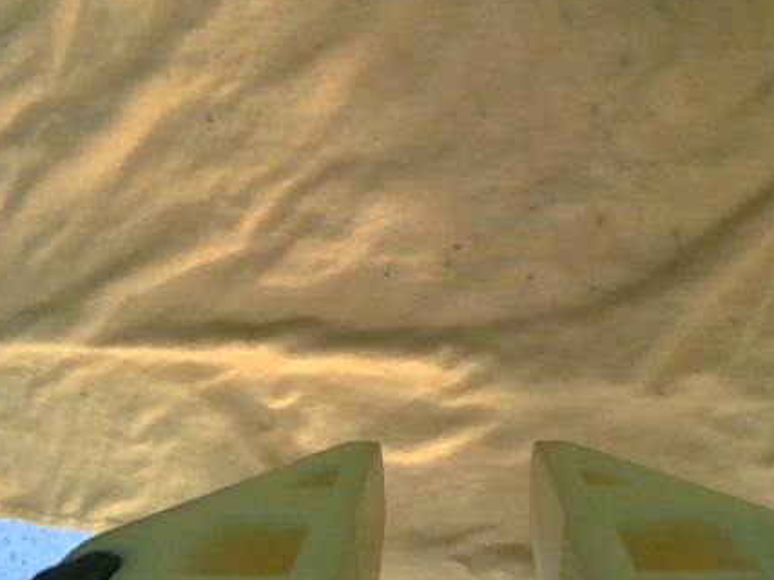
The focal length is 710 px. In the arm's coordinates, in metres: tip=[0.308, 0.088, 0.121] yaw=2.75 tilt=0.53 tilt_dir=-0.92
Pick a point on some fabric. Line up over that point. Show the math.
Fabric: pixel (455, 116)
Spot straight below the gripper: (638, 267)
Gap right in the picture ≈ -0.053 m
Gap up in the picture ≈ 0.039 m
Picture right, in the arm's axes = (cos(yaw), sin(yaw)) = (cos(2.75), sin(2.75)) = (-0.924, 0.382)
Picture up, in the arm's axes = (-sin(yaw), cos(yaw)) = (-0.382, -0.924)
Move = gap right × picture right + gap up × picture up = -0.053 × (-0.924, 0.382) + 0.039 × (-0.382, -0.924) = (0.034, -0.056) m
Goal = tip + move = (0.308, 0.088) + (0.034, -0.056) = (0.342, 0.032) m
Length of the move = √(0.034² + (-0.056)²) = 0.066 m
Already lined up (within 0.02 m)? 0.066 ≥ 0.02, so no
